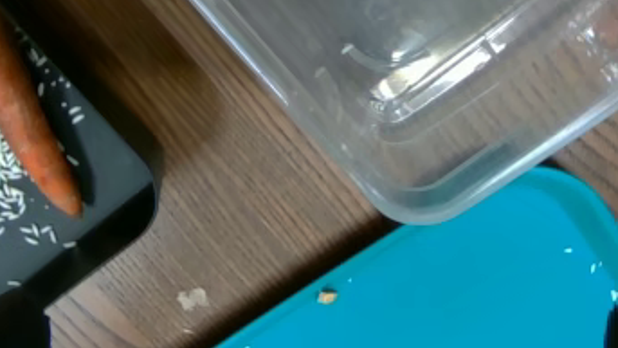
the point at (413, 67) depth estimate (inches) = 10.4
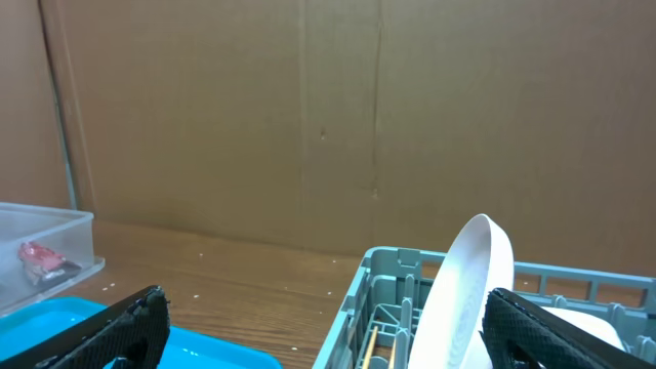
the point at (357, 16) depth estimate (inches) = 22.4
